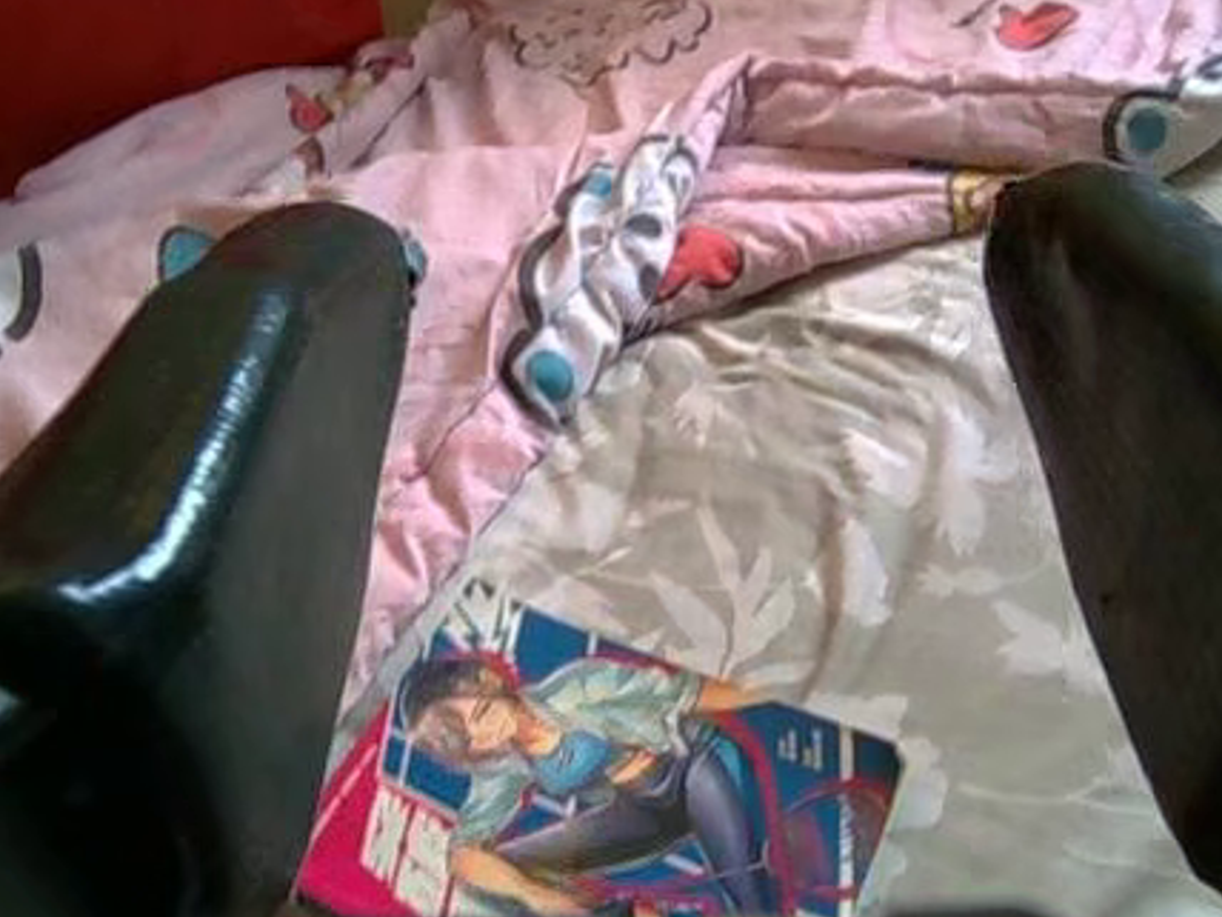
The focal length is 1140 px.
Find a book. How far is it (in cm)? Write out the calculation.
Position in the image: (546, 769)
Opposite edges: (362, 731), (853, 911)
Size in pixels = sqrt((853 - 362)^2 + (911 - 731)^2) = 523 px
Real size: about 22.0 cm
Depth = focal length * real size / size in pixels = 1140 * 22.0 / 523 = 48.0 cm
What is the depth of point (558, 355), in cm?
64.0
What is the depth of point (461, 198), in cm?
70.4
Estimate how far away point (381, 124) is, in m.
0.851
